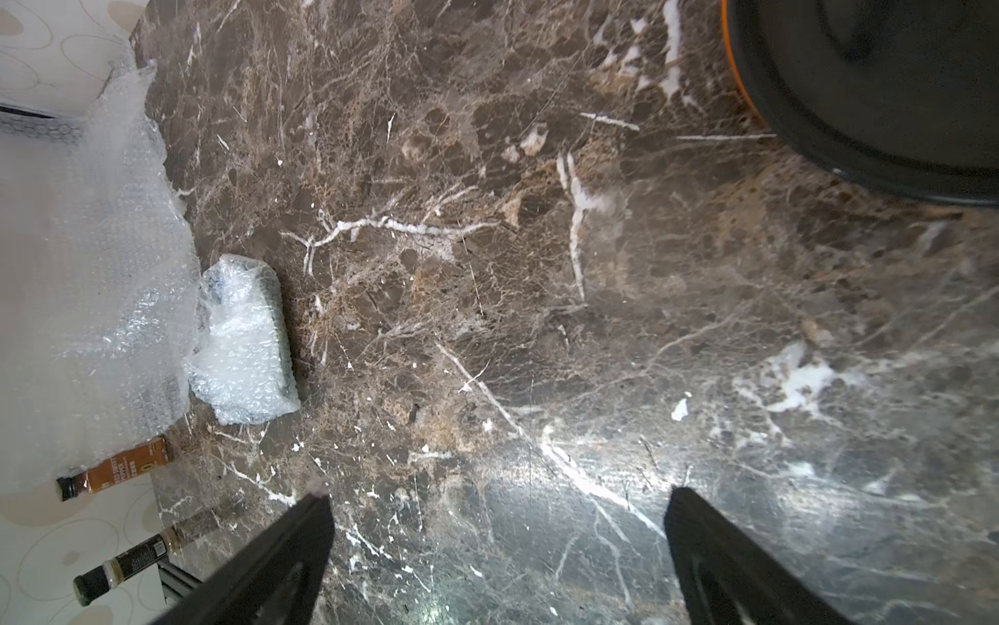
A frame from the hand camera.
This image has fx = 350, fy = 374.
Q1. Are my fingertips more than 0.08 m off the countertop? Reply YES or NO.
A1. YES

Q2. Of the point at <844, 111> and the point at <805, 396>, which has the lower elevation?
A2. the point at <805, 396>

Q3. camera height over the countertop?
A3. 0.182 m

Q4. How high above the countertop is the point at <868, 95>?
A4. 0.020 m

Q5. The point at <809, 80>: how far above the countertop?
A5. 0.023 m

